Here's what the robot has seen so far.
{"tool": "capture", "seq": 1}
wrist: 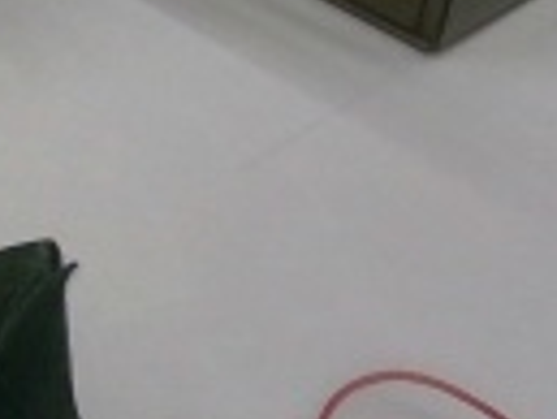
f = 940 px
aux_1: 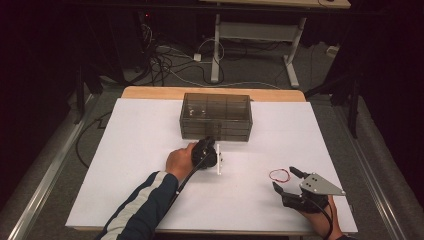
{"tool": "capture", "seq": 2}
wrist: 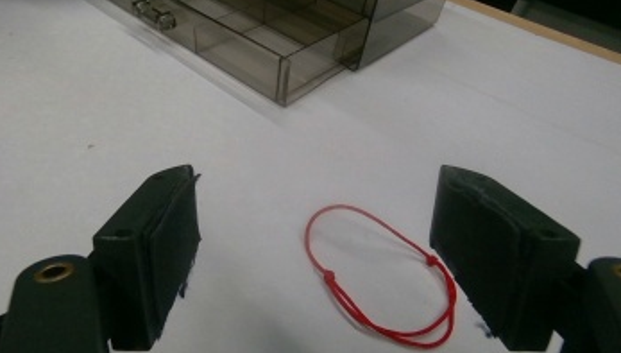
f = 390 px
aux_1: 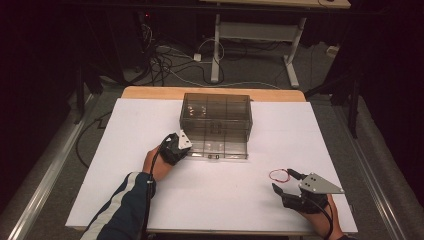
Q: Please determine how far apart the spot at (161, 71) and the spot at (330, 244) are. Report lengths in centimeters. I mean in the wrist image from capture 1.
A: 7.4
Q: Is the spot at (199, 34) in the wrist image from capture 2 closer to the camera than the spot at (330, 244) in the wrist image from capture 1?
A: no
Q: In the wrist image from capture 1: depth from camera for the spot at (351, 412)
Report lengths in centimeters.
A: 16.9
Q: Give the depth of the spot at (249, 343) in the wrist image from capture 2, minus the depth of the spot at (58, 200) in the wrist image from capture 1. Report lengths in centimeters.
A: -7.5
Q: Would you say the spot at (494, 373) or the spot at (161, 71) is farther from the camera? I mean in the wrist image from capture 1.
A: spot at (161, 71)
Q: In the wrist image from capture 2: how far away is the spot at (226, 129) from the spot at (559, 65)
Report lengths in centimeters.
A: 28.6
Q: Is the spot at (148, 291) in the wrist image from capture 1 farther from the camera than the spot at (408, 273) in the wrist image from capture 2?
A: yes
